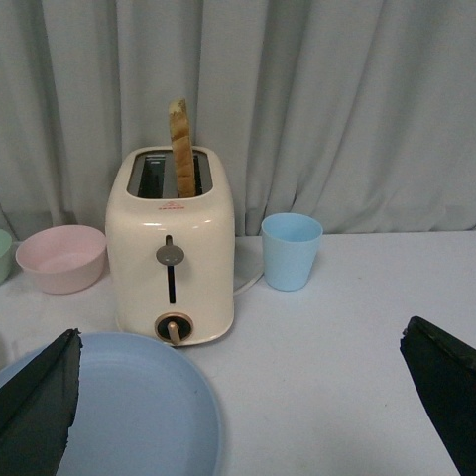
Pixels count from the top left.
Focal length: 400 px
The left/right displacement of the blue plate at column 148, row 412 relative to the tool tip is 5 centimetres left.
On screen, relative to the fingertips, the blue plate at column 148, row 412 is lower.
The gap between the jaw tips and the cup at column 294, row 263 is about 41 centimetres.
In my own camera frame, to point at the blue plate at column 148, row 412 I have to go down.
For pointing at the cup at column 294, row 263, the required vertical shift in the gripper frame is down.
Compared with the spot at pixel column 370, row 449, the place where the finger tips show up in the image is higher.
